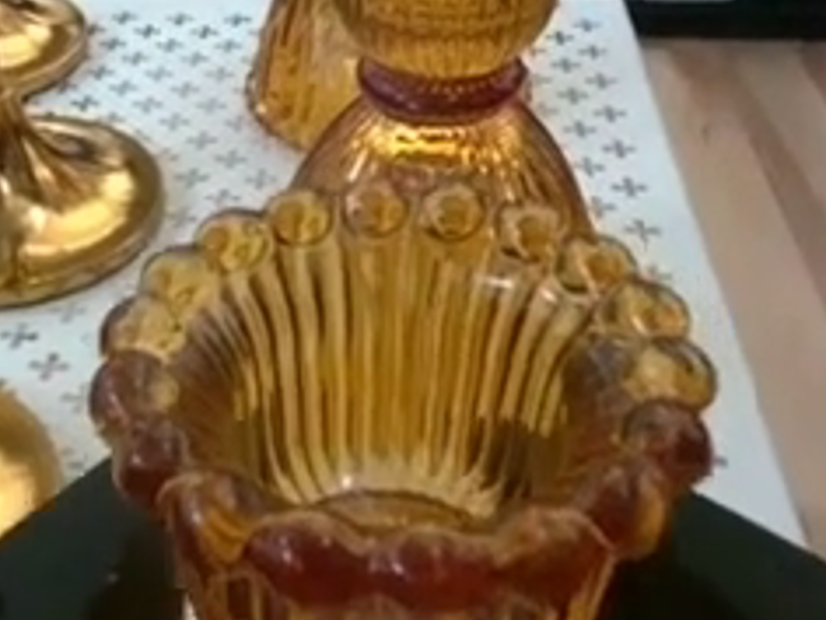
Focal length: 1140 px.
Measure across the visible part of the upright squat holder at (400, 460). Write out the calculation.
Physical size ≈ 3.4 cm
Edges: (169, 537), (663, 537)
Apparent size = 663 - 169 = 494 px
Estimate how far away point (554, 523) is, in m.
0.073
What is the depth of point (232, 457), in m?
0.096
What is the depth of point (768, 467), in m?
0.188
